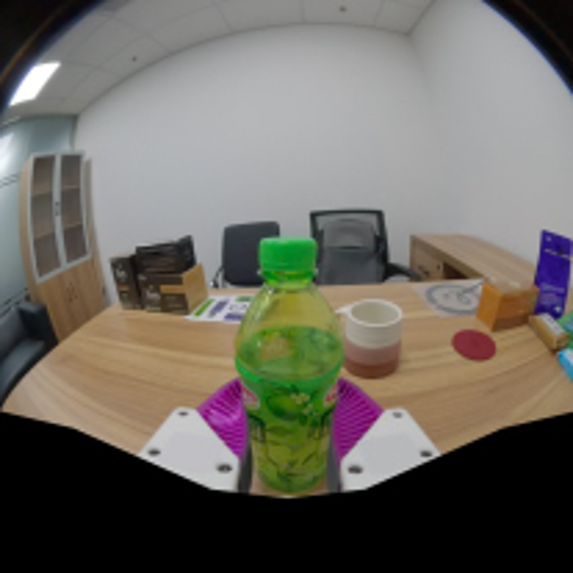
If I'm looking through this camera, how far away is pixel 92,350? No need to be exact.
37 cm
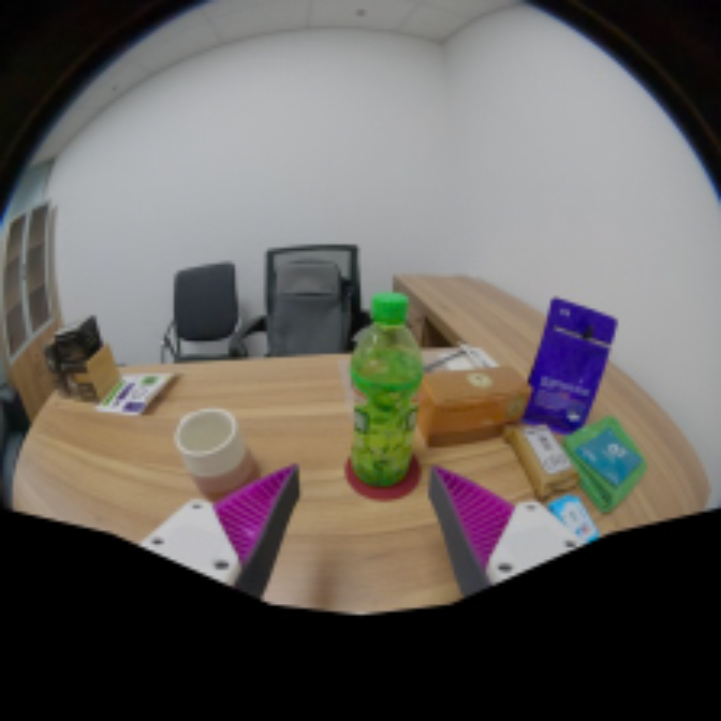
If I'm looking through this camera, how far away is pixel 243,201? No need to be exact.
129 cm
